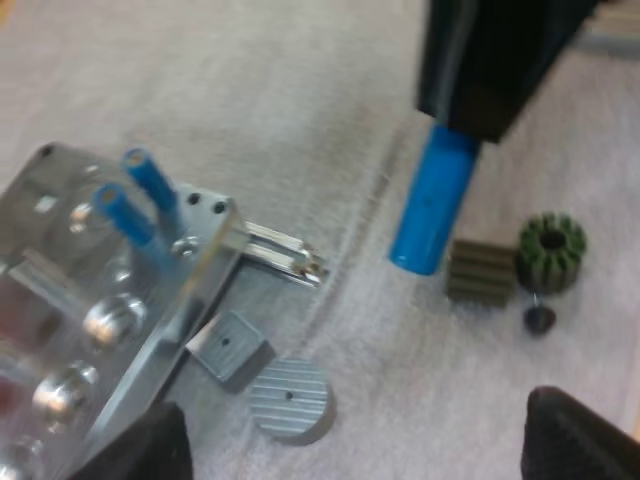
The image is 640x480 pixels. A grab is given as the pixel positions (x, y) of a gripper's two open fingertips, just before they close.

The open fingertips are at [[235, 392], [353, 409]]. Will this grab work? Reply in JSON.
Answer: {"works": false, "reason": "blocked"}

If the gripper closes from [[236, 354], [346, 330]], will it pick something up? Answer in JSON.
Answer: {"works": false, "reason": "misses"}

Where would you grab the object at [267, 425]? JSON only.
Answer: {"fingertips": [[256, 447], [336, 366]]}

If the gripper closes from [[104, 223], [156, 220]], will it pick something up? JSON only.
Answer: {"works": true}

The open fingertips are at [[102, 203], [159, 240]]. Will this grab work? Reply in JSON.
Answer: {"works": true}

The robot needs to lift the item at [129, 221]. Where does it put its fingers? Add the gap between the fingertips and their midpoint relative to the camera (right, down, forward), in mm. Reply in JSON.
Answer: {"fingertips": [[101, 216], [159, 226]], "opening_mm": 46, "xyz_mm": [-135, -20, 408]}

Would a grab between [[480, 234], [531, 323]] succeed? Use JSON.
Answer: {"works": true}

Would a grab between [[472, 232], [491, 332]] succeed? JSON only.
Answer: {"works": true}

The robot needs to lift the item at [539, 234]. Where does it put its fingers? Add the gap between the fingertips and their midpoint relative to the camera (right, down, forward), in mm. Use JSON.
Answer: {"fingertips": [[498, 230], [526, 334]], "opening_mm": 77, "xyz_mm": [119, 19, 405]}

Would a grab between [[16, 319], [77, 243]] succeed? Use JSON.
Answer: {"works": true}

